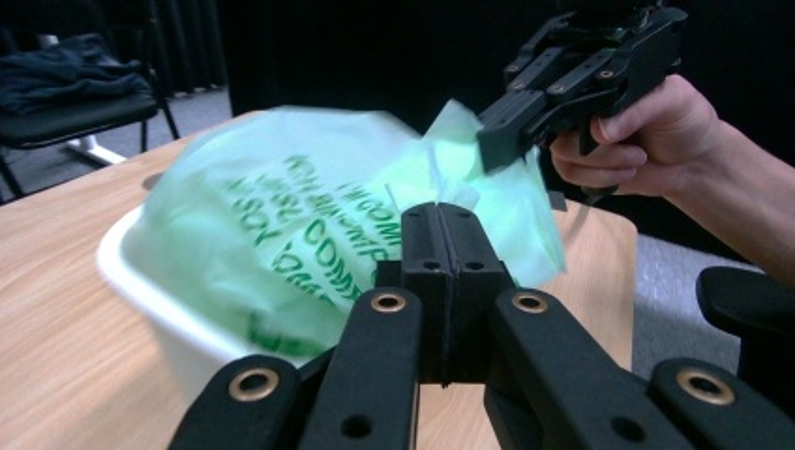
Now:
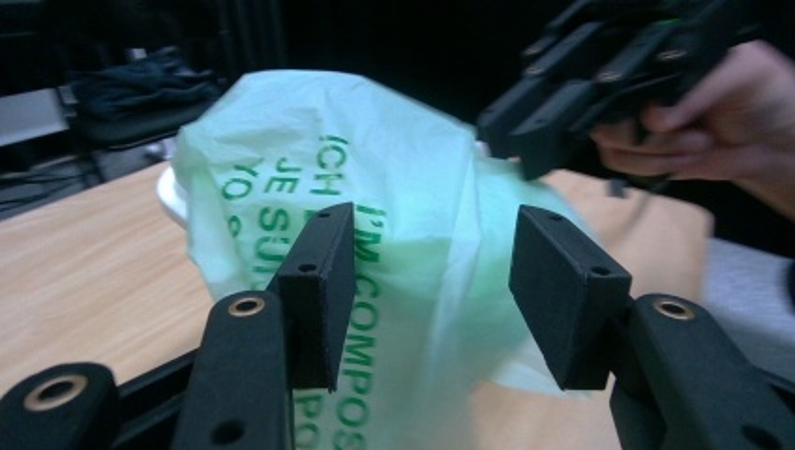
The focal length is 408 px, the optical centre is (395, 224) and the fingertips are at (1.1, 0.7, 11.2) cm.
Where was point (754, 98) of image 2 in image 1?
[679, 122]
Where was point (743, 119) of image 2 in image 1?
[671, 140]
